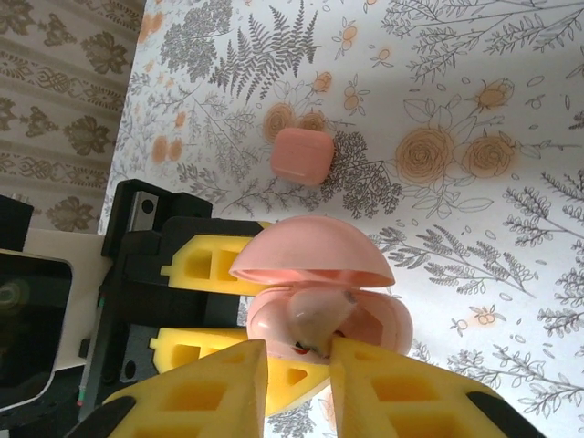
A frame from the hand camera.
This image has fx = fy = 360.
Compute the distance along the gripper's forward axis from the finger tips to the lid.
~10 mm
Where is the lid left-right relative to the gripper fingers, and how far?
1 mm to the right
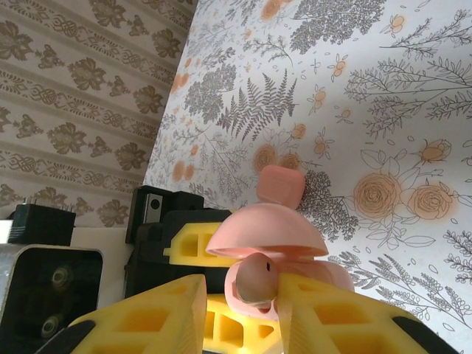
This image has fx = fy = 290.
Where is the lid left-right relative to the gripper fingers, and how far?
10 mm to the right
